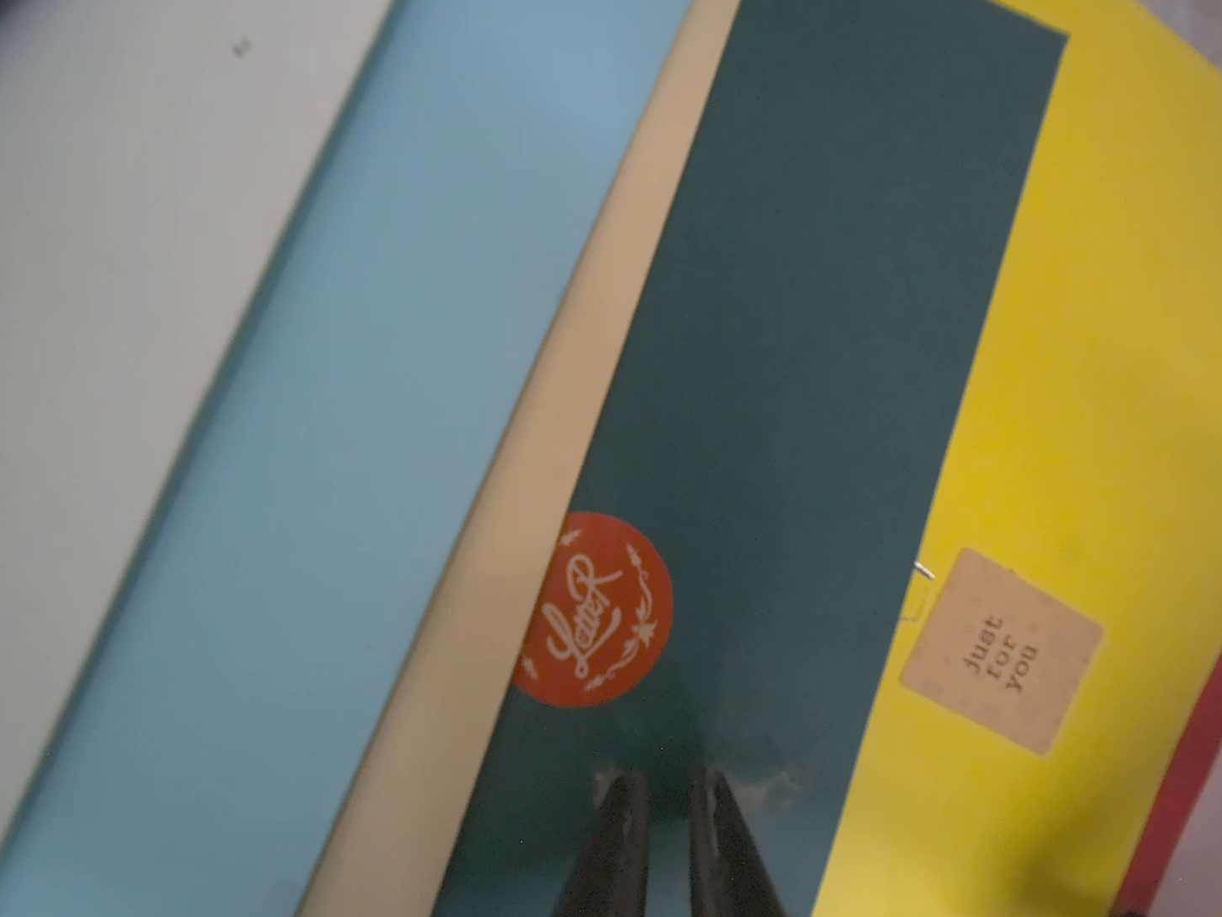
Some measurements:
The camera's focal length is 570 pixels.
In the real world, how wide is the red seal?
0.8 in
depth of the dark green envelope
3.7 in
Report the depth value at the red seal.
3.5 in
